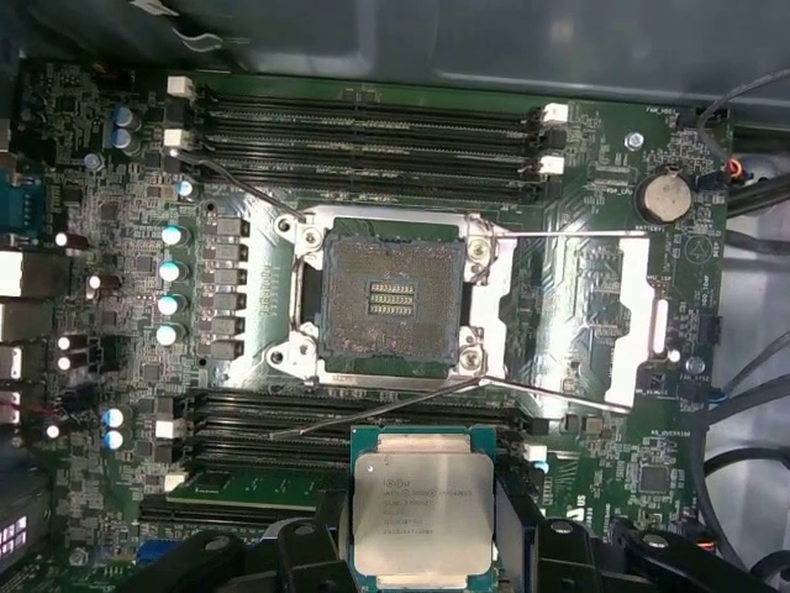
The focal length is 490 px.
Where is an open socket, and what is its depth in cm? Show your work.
Location: (393, 303)
Endpoints: (291, 292), (498, 304)
Size in the image = sqrt((498 - 291)^2 + (304 - 292)^2) = 207 px
True size ≈ 8.7 cm
Distance from the camera = focal length * true size / size in the image = 490 * 8.7 / 207 = 20.6 cm
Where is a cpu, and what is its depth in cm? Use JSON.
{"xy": [422, 496], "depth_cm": 14.4}
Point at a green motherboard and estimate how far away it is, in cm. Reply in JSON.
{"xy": [112, 199], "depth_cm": 20.7}
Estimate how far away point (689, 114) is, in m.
0.21
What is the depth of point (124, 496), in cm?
21.1
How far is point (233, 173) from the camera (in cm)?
20.5
